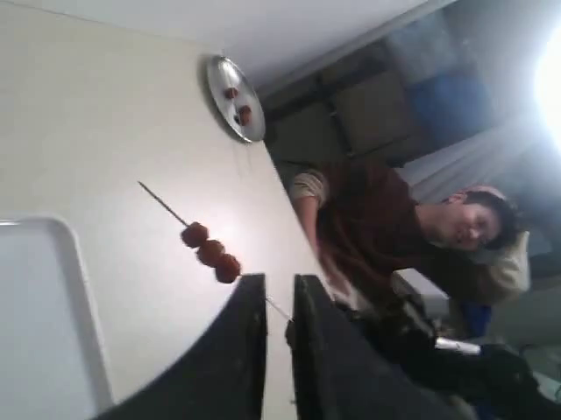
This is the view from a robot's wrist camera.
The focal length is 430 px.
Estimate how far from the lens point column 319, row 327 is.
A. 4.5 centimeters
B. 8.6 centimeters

B. 8.6 centimeters

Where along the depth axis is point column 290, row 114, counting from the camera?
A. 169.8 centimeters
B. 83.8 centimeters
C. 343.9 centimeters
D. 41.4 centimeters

C. 343.9 centimeters

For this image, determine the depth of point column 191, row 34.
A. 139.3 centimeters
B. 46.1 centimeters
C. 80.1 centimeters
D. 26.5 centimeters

C. 80.1 centimeters

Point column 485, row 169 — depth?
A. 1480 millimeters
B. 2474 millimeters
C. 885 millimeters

B. 2474 millimeters

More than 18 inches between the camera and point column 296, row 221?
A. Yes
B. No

A. Yes

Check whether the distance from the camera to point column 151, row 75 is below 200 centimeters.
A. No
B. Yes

B. Yes

